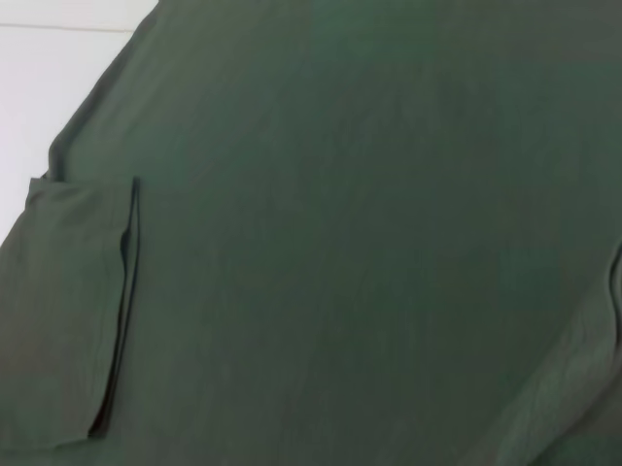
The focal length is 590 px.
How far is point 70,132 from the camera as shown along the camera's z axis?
1.572 feet

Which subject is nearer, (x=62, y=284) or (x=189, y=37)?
(x=62, y=284)

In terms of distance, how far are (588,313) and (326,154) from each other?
17.8 cm

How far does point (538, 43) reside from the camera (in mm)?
350

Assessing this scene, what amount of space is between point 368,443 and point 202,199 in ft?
0.65

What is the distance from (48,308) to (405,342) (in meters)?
0.25

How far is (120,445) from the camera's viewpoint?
32.5cm

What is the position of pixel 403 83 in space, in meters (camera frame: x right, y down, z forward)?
(0.055, -0.096, 0.374)

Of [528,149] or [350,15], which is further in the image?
[350,15]

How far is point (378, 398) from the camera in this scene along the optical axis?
0.28 metres

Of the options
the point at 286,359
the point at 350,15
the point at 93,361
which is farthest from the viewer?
the point at 350,15

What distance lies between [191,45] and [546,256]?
335 mm

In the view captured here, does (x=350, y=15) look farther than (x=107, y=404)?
Yes

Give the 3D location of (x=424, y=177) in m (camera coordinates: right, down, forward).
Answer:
(0.061, -0.032, 0.333)

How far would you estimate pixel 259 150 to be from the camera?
0.40m

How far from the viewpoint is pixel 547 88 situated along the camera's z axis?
13.06 inches

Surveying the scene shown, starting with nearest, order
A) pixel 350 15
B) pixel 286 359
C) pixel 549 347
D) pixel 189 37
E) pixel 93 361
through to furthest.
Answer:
pixel 549 347
pixel 286 359
pixel 93 361
pixel 350 15
pixel 189 37

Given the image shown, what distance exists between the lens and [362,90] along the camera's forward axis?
385 millimetres

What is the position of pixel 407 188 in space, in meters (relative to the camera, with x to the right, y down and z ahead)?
(0.051, -0.026, 0.332)

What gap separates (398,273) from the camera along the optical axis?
30.9 cm

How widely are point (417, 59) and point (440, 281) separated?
0.16 meters

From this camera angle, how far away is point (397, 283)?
30.6cm

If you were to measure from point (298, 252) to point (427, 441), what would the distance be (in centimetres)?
12.8
